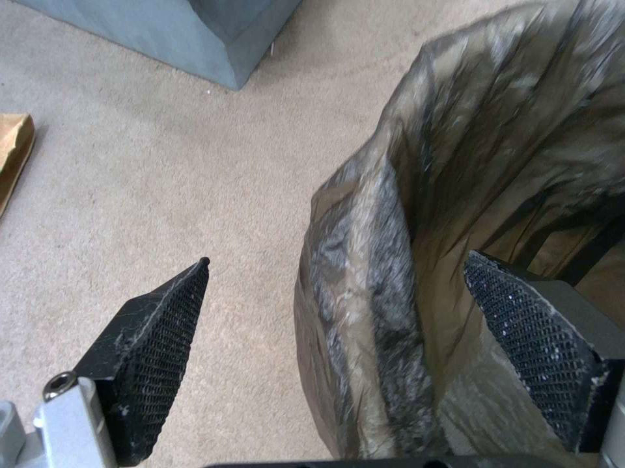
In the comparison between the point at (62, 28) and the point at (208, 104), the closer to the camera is the point at (208, 104).
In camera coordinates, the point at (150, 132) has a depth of 59.4 cm.
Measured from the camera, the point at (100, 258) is 50.2 cm away.
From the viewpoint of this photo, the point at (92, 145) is 60.4 cm away.
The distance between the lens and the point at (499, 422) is 32.6 cm.
